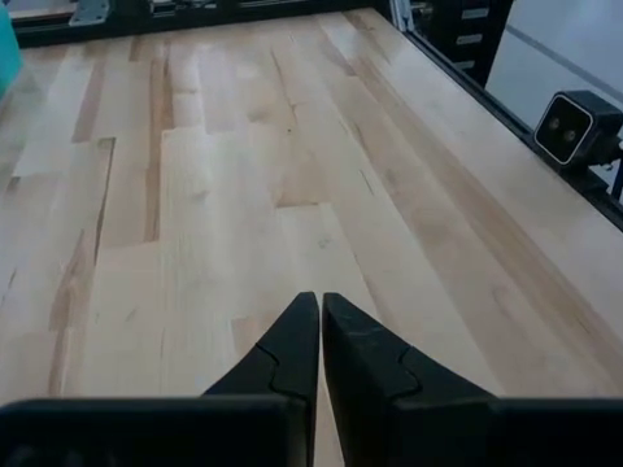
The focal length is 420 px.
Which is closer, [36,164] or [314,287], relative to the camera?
[314,287]

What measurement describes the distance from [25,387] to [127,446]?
237 millimetres

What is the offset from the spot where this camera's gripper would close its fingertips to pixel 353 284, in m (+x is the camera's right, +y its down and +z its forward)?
(0.024, 0.013, 0.162)

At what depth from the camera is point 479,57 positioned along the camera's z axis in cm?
74.2

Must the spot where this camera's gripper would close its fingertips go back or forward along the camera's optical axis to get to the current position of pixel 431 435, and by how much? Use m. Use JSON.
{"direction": "back", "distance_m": 0.063}

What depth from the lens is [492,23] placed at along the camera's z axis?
27.84 inches

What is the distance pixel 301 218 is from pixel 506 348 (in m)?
0.16

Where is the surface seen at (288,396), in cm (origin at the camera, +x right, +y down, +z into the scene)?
(-0.3, 2.2, 5.7)

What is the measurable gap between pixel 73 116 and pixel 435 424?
1.585 feet

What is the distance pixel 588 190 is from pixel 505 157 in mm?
68

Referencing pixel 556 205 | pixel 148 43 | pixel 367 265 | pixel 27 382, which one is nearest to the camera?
pixel 27 382

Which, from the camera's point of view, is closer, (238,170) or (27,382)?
(27,382)

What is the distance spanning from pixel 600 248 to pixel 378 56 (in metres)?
0.35

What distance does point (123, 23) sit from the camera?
0.58 meters

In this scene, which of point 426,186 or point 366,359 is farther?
point 426,186

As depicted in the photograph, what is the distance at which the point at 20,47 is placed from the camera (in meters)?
0.56

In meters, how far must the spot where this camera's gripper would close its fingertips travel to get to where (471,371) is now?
0.16

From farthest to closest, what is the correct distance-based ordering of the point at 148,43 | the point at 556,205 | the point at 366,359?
the point at 148,43 → the point at 556,205 → the point at 366,359

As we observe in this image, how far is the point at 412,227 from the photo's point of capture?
12.26 inches

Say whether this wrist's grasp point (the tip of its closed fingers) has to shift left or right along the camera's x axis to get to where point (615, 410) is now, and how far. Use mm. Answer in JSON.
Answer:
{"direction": "right", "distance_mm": 23}

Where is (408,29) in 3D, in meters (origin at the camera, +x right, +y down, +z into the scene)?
(0.132, -0.281, 0.587)

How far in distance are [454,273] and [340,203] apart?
9.9 cm

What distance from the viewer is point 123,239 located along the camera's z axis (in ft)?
0.97

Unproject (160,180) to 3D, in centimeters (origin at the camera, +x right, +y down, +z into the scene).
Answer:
(-12.8, -4.4, 34.7)

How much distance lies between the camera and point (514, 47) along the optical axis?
232.4 cm

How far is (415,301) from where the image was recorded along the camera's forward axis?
264 mm

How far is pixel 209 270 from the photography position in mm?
278
